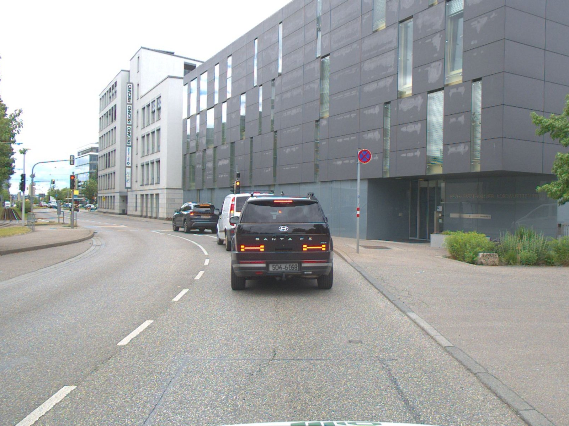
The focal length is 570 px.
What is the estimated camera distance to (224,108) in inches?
1790

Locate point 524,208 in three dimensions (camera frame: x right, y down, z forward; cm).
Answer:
(955, -17, 2252)

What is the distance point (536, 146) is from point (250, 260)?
1441cm

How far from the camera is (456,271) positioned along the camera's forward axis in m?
13.2

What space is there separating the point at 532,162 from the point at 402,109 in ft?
20.5

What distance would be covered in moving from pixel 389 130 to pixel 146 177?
50.5 metres

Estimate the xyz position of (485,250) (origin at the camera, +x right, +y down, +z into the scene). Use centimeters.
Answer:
(580, 105, 1638)

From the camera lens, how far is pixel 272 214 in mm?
11761

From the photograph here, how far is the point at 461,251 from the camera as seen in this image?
55.2ft

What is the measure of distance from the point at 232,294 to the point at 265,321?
8.40ft

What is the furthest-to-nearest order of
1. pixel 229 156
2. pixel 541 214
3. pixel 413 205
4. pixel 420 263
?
pixel 229 156
pixel 413 205
pixel 541 214
pixel 420 263

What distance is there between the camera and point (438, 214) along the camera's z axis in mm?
25341

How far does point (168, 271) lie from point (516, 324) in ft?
29.1

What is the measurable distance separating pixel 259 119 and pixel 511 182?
775 inches

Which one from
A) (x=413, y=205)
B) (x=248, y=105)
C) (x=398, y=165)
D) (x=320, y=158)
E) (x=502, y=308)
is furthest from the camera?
(x=248, y=105)

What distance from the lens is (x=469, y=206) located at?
24.8m

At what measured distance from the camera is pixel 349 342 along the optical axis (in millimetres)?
6611

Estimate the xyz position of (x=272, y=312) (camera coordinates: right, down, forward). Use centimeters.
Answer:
(-18, 138, 835)

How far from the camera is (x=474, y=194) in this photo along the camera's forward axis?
80.8 feet

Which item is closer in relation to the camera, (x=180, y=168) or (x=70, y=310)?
(x=70, y=310)

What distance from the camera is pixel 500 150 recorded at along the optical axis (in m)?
19.4

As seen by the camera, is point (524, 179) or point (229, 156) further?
point (229, 156)
